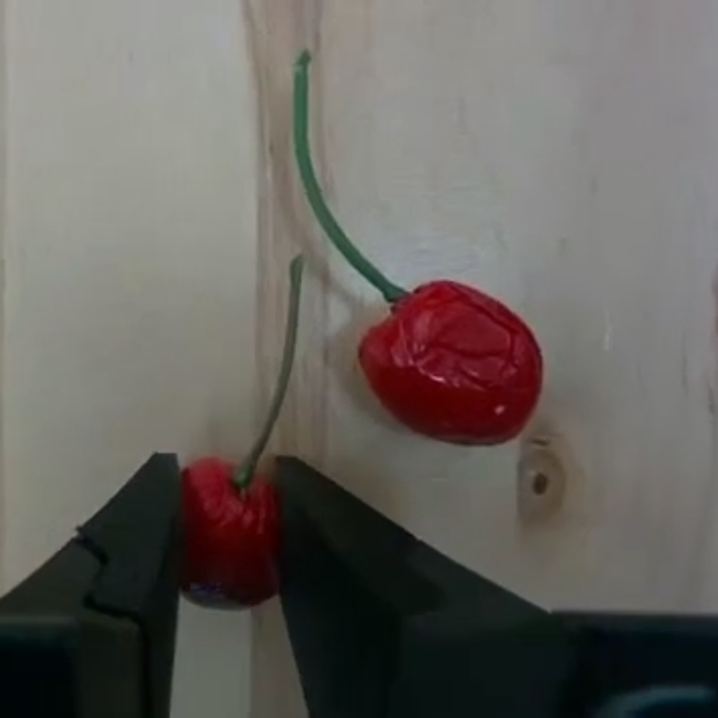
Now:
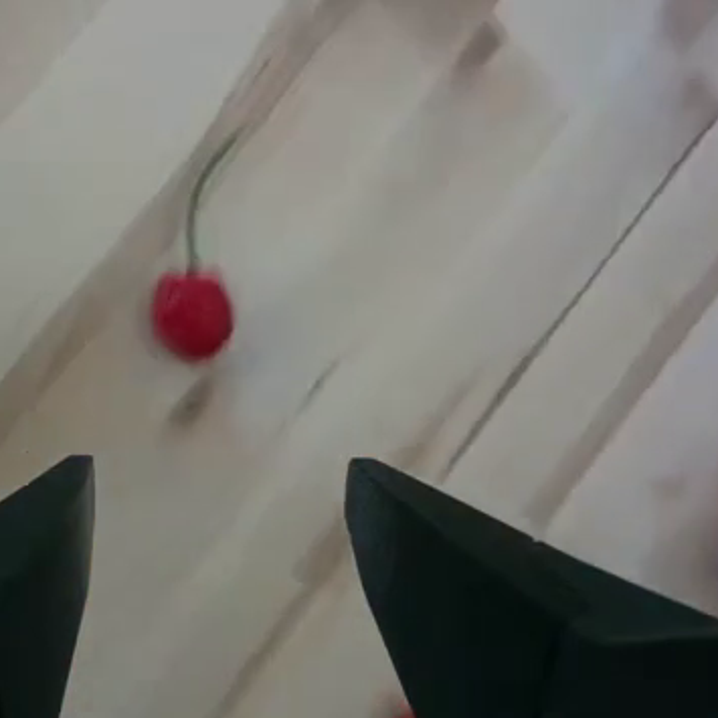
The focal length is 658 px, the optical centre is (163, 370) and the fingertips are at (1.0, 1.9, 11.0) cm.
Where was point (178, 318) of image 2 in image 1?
[434, 383]
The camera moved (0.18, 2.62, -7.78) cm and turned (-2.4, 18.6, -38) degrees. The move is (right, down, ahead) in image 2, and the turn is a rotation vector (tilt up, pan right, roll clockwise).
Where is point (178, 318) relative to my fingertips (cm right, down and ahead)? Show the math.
Same point in image 1: (434, 383)
Lens distortion: small
With the camera's turn undone = (434, 383) rotated by (2.4, -18.6, 38) degrees = (169, 444)
Parallax in y = 444 - 318 = 126 px
Pixels from centre = 444 - 370 = 74 px
Depth = (focal length * move down - pixels from centre * move ahead) / parallax = (658 * 2.62 - 74 * (-7.78)) / 126 = (1723.96 - (-575.72)) / 126 = 2299.68 / 126 = 18.3 cm
Right of the camera = (x - centre x) * depth / focal length = (178 - 163) * 18.3 / 658 = 0.4 cm
Down from the camera = (y - centre y) * depth / focal length = (318 - 370) * 18.3 / 658 = -1.4 cm
From the fingertips = (right, down, depth) - fingertips = (0.4, -1.4, 18.3) - (1.0, 1.9, 11.0) = (-0.6, -3.3, 7.3) cm
Is that point where the fingertips would close? no
